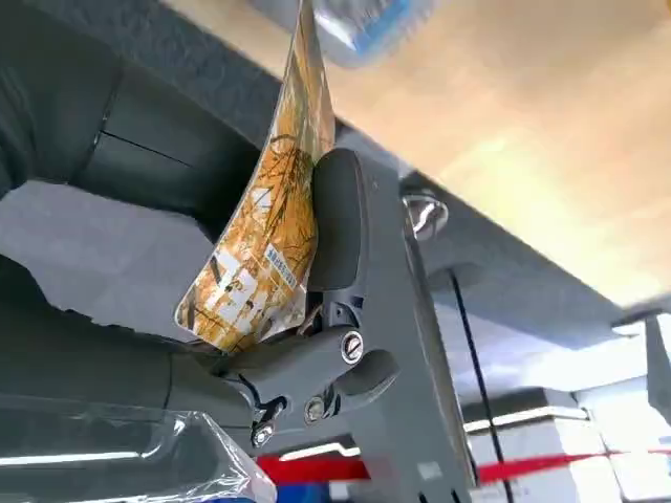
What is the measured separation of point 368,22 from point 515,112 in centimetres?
11.3

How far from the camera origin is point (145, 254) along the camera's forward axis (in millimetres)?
1660

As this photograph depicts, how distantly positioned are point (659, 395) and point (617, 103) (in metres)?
3.433

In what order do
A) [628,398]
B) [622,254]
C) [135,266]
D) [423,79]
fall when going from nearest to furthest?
[423,79], [622,254], [135,266], [628,398]

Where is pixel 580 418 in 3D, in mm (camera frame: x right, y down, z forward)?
(2640, 1814, 5048)

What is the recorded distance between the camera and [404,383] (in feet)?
3.411

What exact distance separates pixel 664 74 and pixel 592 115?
3.1cm

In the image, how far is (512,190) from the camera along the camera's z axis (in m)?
0.281

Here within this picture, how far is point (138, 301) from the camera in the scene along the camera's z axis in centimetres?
198.6

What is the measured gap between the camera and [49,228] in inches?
56.64

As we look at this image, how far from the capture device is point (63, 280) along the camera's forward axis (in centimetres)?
172.9

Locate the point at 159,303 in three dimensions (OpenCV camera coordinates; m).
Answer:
(-0.809, 0.239, 2.033)

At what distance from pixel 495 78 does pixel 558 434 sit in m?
5.502

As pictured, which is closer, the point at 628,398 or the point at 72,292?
the point at 72,292

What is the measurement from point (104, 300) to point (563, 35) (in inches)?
81.71

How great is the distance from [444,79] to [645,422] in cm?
560.4

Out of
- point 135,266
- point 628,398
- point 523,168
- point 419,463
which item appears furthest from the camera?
point 628,398

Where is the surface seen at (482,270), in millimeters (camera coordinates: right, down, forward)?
(687, 92, 2178)

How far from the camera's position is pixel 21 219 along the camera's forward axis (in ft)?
4.512

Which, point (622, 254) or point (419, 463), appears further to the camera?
point (419, 463)

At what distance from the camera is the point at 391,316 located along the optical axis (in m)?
1.131

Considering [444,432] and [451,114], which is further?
[444,432]

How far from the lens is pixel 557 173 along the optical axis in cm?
27.1
